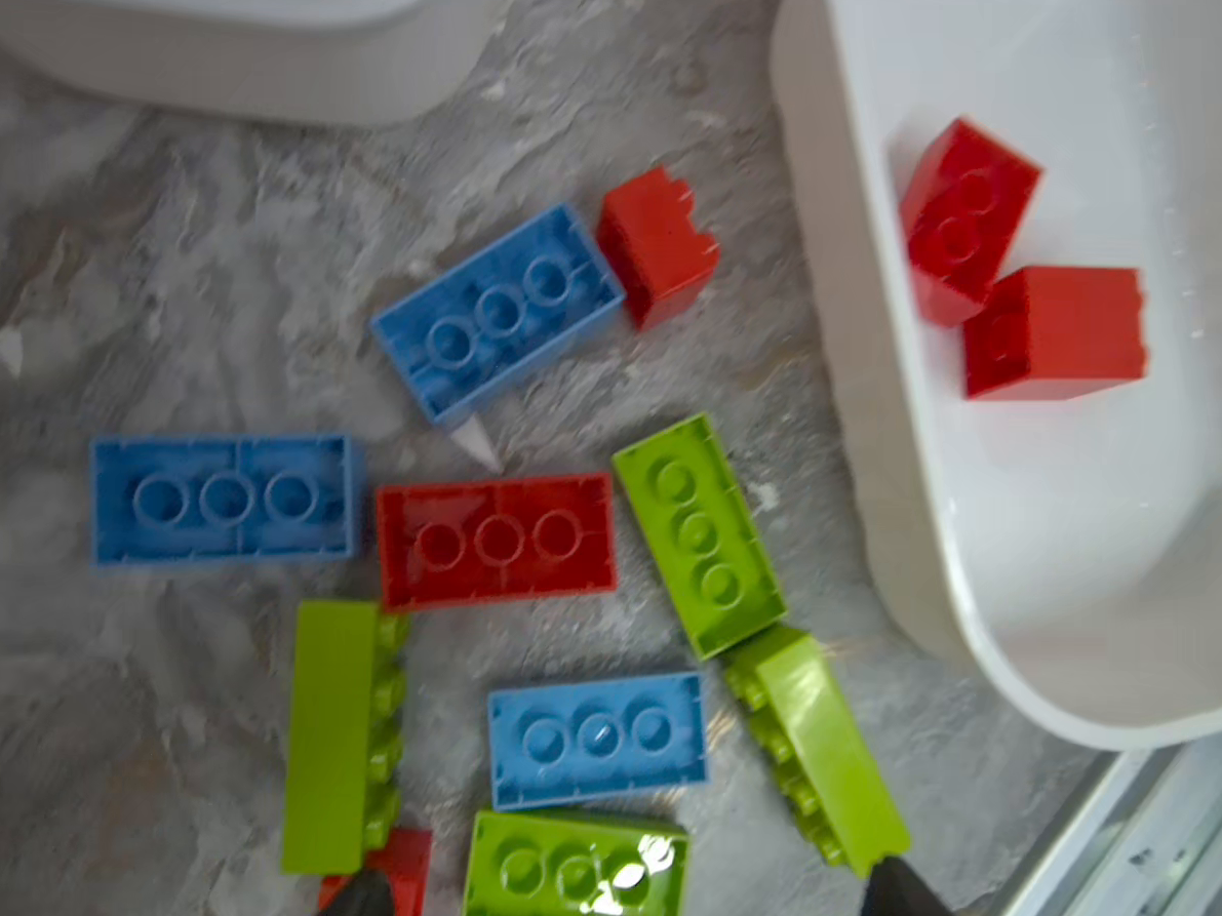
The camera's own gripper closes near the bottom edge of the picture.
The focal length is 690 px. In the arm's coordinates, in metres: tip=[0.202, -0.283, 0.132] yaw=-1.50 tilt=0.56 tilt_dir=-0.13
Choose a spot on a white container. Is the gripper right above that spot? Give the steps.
White container: pixel (1197, 547)
Spot straight below the gripper: (571, 726)
Offset right in the picture ≈ 0.217 m
Offset up in the picture ≈ 0.050 m
Picture right, in the arm's axes = (cos(yaw), sin(yaw)) = (cos(-1.50), sin(-1.50)) = (0.071, -0.997)
Picture up, in the arm's axes = (-sin(yaw), cos(yaw)) = (0.997, 0.071)
Move = offset right × picture right + offset up × picture up = 0.217 × (0.071, -0.997) + 0.050 × (0.997, 0.071) = (0.065, -0.213) m
Target = tip + move = (0.202, -0.283) + (0.065, -0.213) = (0.267, -0.496) m
Distance to move = √(0.065² + (-0.213)²) = 0.223 m
Lined up (within 0.02 m)? 0.223 ≥ 0.02, so no
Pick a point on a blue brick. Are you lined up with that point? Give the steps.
Blue brick: pixel (535, 294)
Spot straight below the gripper: (571, 726)
Offset right in the picture ≈ -0.012 m
Offset up in the picture ≈ 0.115 m
Picture right, in the arm's axes = (cos(yaw), sin(yaw)) = (cos(-1.50), sin(-1.50)) = (0.071, -0.997)
Picture up, in the arm's axes = (-sin(yaw), cos(yaw)) = (0.997, 0.071)
Move = offset right × picture right + offset up × picture up = -0.012 × (0.071, -0.997) + 0.115 × (0.997, 0.071) = (0.114, 0.020) m
Target = tip + move = (0.202, -0.283) + (0.114, 0.020) = (0.316, -0.263) m
Distance to move = √(0.114² + 0.020²) = 0.116 m
Lined up (within 0.02 m)? 0.116 ≥ 0.02, so no
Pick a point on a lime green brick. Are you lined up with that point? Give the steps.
Lime green brick: pixel (678, 478)
Spot straight below the gripper: (571, 726)
Offset right in the picture ≈ 0.033 m
Offset up in the picture ≈ 0.069 m
Picture right, in the arm's axes = (cos(yaw), sin(yaw)) = (cos(-1.50), sin(-1.50)) = (0.071, -0.997)
Picture up, in the arm's axes = (-sin(yaw), cos(yaw)) = (0.997, 0.071)
Move = offset right × picture right + offset up × picture up = 0.033 × (0.071, -0.997) + 0.069 × (0.997, 0.071) = (0.071, -0.028) m
Target = tip + move = (0.202, -0.283) + (0.071, -0.028) = (0.273, -0.311) m
Distance to move = √(0.071² + (-0.028)²) = 0.076 m
Lined up (within 0.02 m)? 0.076 ≥ 0.02, so no
